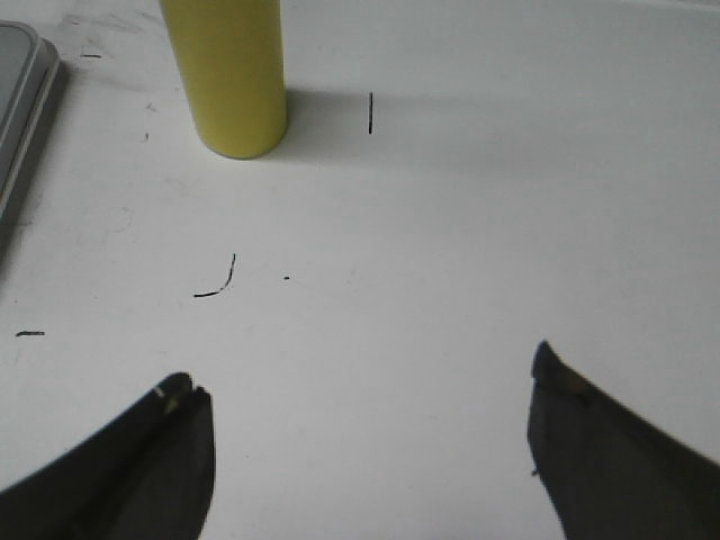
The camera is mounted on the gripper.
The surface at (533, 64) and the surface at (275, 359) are 31 cm apart.
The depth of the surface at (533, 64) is 44 cm.
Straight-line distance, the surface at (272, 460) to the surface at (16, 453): 13 cm.
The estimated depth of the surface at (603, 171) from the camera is 40 cm.
